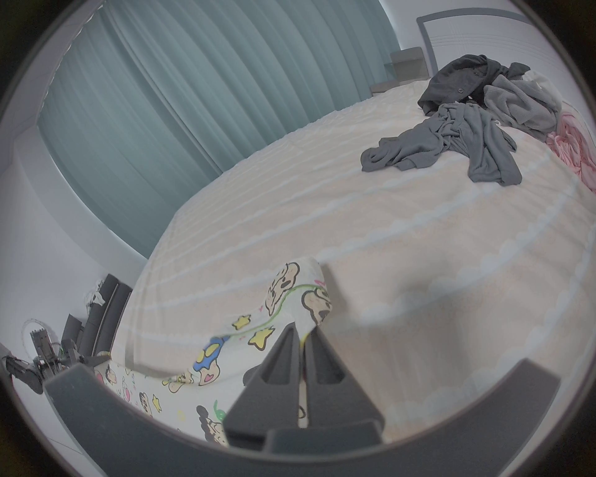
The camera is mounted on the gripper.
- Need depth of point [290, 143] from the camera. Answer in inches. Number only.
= 23.1
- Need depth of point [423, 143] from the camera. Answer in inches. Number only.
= 7.4
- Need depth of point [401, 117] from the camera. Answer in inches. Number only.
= 12.5
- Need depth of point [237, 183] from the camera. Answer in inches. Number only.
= 22.6
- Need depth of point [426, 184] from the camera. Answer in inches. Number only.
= 6.6
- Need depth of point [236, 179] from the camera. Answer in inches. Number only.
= 24.9
